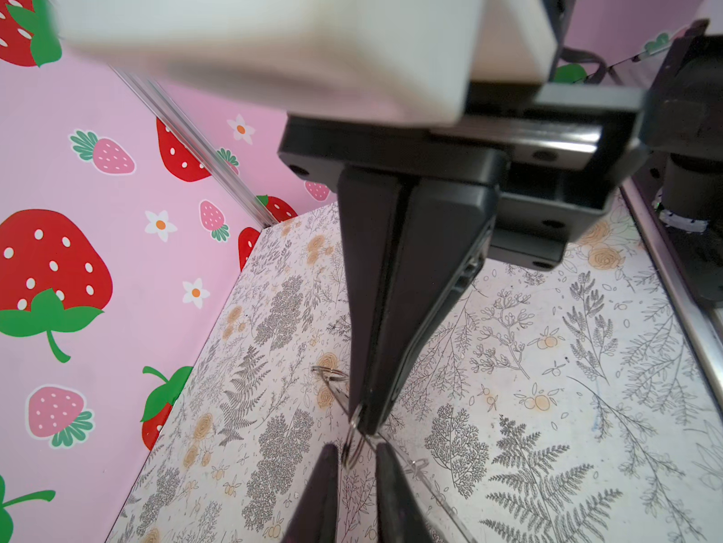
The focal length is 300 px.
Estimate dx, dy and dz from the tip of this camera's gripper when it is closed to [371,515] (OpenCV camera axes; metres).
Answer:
(0.012, 0.164, 0.190)

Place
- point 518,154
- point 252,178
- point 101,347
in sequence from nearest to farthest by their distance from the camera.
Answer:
point 518,154 < point 101,347 < point 252,178

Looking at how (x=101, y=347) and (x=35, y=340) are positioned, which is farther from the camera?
(x=101, y=347)

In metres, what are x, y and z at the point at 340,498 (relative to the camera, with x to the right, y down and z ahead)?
(-0.023, 0.221, 0.305)

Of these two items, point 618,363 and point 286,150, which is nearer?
point 286,150

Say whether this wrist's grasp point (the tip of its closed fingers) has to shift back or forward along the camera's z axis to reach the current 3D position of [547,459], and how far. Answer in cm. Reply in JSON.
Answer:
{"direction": "forward", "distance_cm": 15.2}

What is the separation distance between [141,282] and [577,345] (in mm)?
695

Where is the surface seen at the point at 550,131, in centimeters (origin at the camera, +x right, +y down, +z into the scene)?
(4.6, -3.2, 7.7)

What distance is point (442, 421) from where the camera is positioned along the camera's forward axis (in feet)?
0.988

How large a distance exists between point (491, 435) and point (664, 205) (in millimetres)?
265

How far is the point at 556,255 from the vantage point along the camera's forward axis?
0.110 metres

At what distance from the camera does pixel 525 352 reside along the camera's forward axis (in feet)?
0.990

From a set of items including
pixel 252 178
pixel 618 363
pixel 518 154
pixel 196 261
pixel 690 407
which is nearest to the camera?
pixel 518 154

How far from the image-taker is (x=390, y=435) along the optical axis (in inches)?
12.53

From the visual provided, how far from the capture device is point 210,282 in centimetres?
69.7

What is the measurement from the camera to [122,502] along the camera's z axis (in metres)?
0.480

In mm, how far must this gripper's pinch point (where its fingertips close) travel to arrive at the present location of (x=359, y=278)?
53

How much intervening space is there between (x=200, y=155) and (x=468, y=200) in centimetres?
80.5

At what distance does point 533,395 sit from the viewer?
0.275 metres

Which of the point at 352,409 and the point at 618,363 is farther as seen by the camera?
the point at 618,363

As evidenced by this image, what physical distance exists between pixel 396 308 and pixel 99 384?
0.630 meters

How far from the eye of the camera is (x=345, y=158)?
0.297ft

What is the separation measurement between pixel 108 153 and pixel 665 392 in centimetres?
84.3

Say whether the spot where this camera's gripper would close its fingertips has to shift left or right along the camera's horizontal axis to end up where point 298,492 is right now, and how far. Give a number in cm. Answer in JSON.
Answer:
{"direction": "left", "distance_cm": 6.9}

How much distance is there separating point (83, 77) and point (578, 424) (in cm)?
88.2

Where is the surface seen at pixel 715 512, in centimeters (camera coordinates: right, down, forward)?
(22.5, 14.2, 18.8)

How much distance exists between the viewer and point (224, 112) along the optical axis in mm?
661
